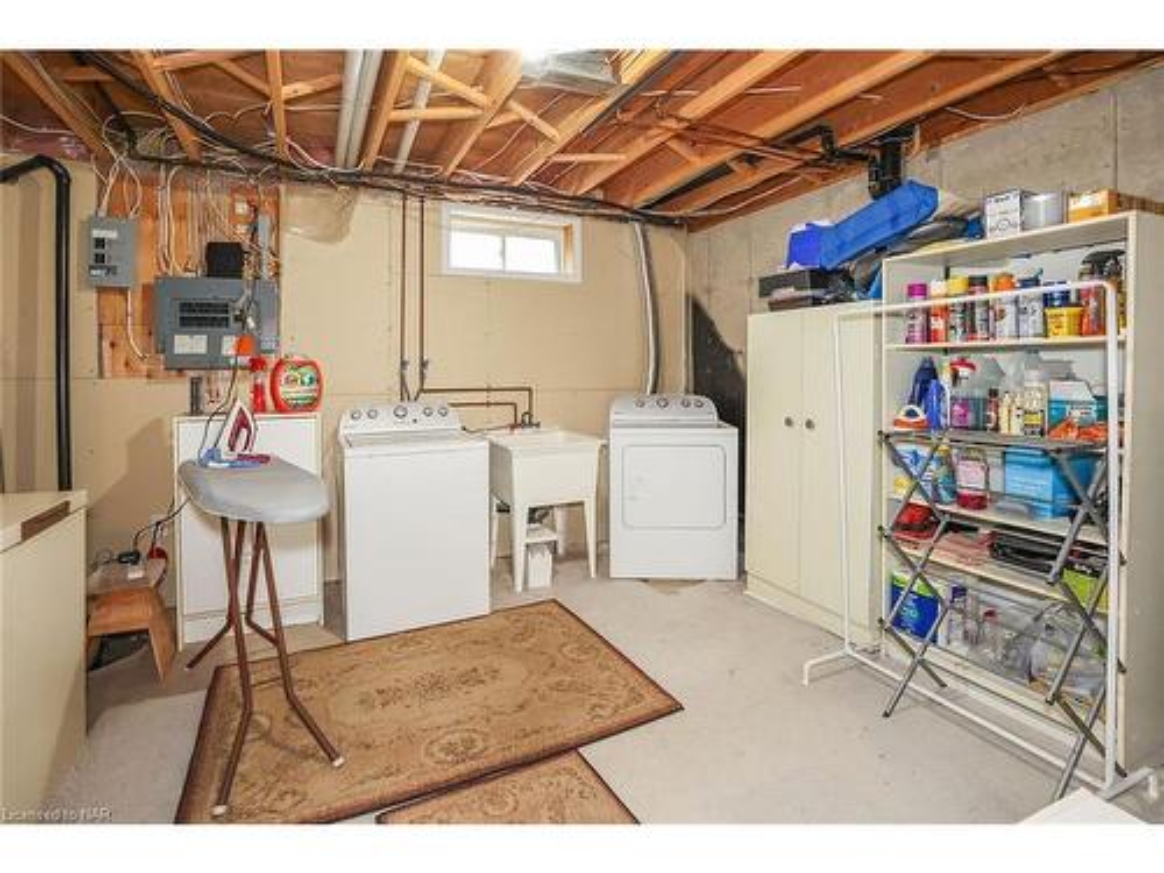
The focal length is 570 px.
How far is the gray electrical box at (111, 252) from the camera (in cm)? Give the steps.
Edge pixels: (111, 216), (111, 289)
Real size ≈ 36.0 cm
Apparent size = 289 - 216 = 73 px
Distance = focal length × real size / apparent size = 570 × 36.0 / 73 = 281.1 cm
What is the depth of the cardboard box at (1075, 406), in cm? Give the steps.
Edge pixels: (1047, 404), (1097, 404)
Real size ≈ 17.1 cm
Apparent size = 1097 - 1047 = 50 px
Distance = focal length × real size / apparent size = 570 × 17.1 / 50 = 194.9 cm
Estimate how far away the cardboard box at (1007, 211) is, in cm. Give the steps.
Edge pixels: (1005, 190), (1005, 236)
Real size ≈ 16.5 cm
Apparent size = 236 - 190 = 46 px
Distance = focal length × real size / apparent size = 570 × 16.5 / 46 = 204.5 cm
